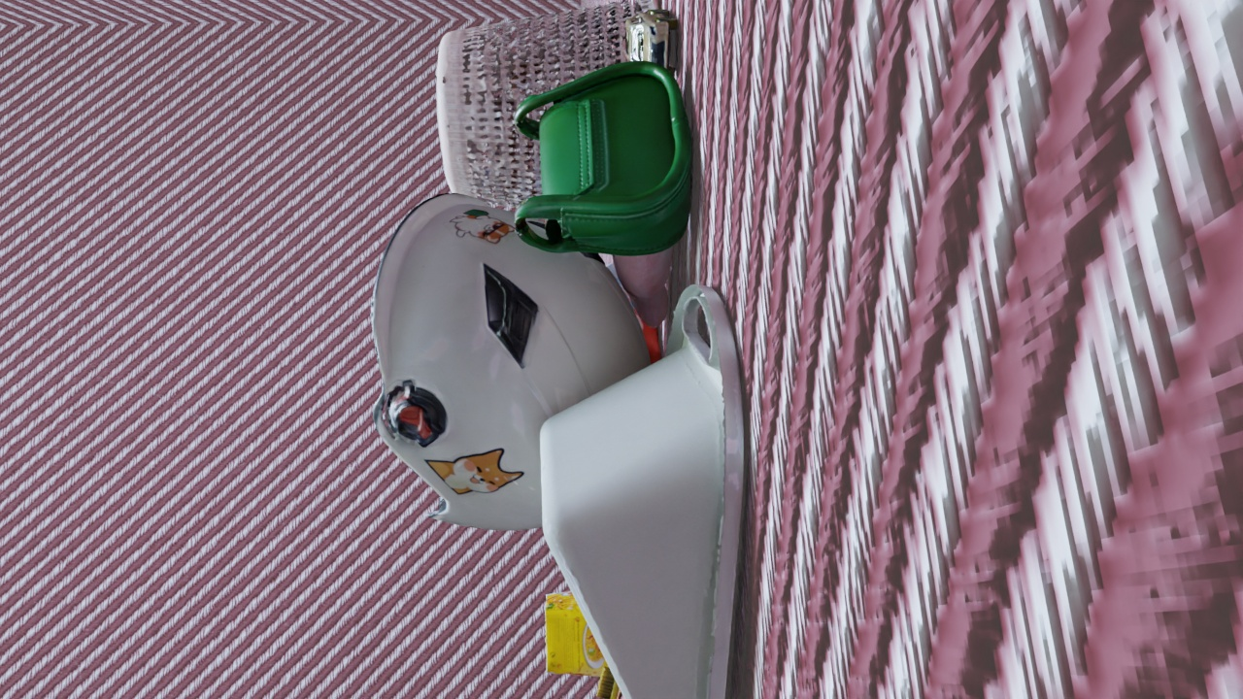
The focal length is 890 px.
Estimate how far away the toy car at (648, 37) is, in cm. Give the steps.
Opposite edges: (667, 9), (667, 69)
Real size ≈ 4.4 cm
Size in pixels = 69 − 9 = 60 px
Depth = focal length × real size ÷ size in pixels = 890 × 4.4 ÷ 60 = 65.3 cm
